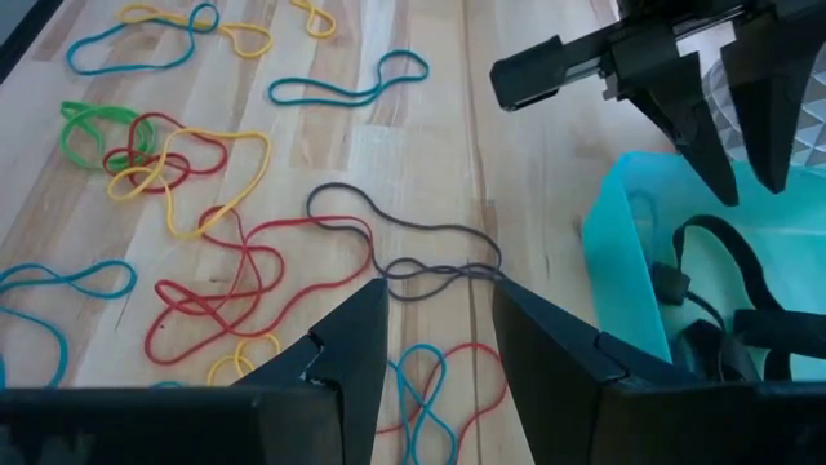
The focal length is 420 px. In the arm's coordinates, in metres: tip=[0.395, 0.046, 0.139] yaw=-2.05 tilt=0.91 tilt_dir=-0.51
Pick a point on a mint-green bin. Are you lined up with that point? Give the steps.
Mint-green bin: pixel (654, 194)
Going straight down, the gripper lands at: (419, 402)
Error right in the picture ≈ 0.161 m
Error up in the picture ≈ 0.130 m
Picture right, in the arm's axes = (cos(yaw), sin(yaw)) = (cos(-2.05), sin(-2.05)) = (-0.461, -0.887)
Picture up, in the arm's axes = (-sin(yaw), cos(yaw)) = (0.887, -0.461)
Move = error right × picture right + error up × picture up = 0.161 × (-0.461, -0.887) + 0.130 × (0.887, -0.461) = (0.041, -0.203) m
Target = tip + move = (0.395, 0.046) + (0.041, -0.203) = (0.436, -0.157) m
Length of the move = √(0.041² + (-0.203)²) = 0.207 m
Lined up (within 0.02 m)? 0.207 ≥ 0.02, so no
